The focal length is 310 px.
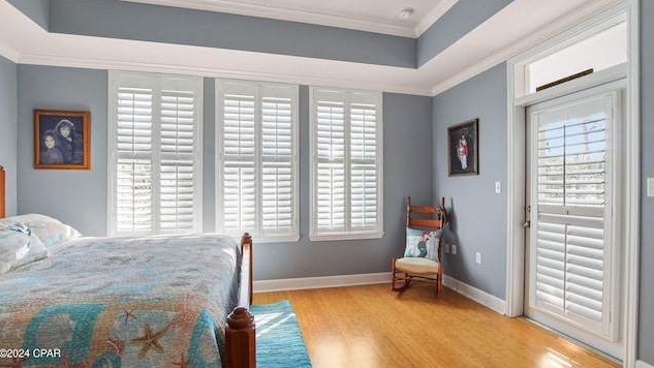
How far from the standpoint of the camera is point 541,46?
2572mm

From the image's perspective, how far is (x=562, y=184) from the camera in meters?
2.49

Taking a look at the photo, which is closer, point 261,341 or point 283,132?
point 261,341

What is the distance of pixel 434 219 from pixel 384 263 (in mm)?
851

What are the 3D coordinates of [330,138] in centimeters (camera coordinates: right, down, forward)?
(4, -55, 373)

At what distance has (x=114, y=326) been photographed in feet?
3.46

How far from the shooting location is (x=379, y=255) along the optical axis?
12.9ft

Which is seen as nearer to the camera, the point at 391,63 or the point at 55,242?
the point at 55,242

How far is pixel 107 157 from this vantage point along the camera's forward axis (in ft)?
10.4

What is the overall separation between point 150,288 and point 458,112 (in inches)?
137

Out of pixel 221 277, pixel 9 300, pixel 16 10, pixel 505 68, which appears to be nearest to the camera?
pixel 9 300

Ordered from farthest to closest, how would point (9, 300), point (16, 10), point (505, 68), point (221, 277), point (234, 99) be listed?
point (234, 99)
point (505, 68)
point (16, 10)
point (221, 277)
point (9, 300)

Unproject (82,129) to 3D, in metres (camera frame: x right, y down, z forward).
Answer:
(-2.44, -0.54, 3.11)

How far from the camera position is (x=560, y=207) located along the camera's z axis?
2514 mm

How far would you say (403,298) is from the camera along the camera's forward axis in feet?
11.0

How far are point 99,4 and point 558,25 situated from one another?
148 inches

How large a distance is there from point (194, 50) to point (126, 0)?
0.65 metres

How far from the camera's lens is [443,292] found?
359 cm

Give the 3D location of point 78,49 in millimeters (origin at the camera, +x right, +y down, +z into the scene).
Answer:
(-2309, -1250, 2892)

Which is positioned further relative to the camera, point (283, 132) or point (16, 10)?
point (283, 132)

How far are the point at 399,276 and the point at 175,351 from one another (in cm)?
331

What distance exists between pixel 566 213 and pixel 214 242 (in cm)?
277

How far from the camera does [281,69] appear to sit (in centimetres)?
340
